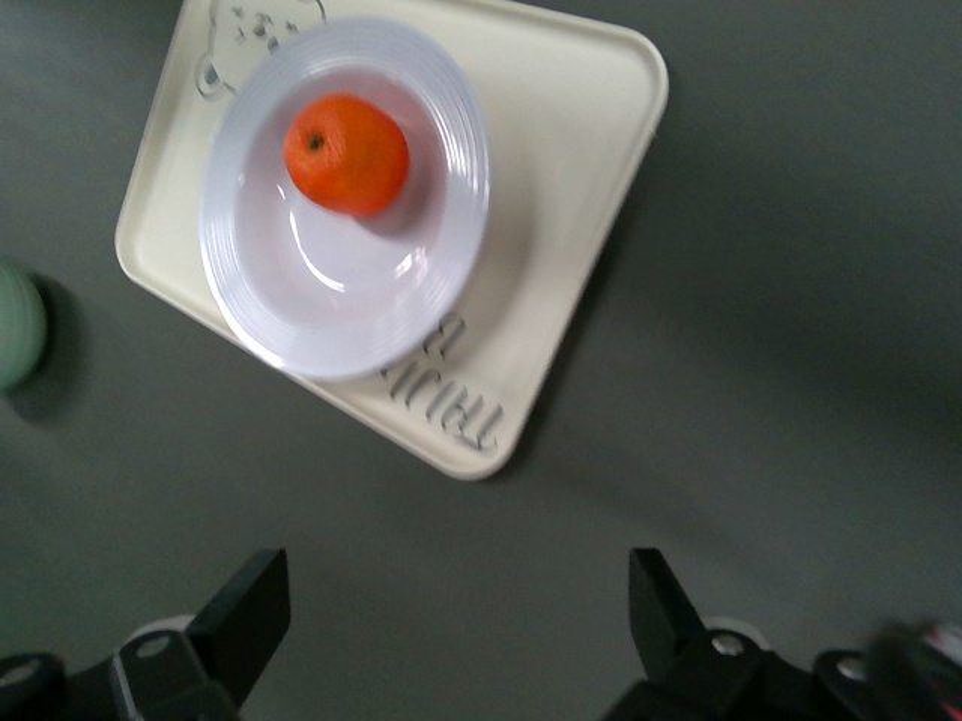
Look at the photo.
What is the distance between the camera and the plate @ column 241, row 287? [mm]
410 mm
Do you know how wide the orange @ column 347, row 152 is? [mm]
71 mm
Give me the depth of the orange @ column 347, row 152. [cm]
32.2 cm
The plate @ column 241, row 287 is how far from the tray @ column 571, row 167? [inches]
9.6 in
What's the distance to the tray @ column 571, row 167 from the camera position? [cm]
33.0 cm
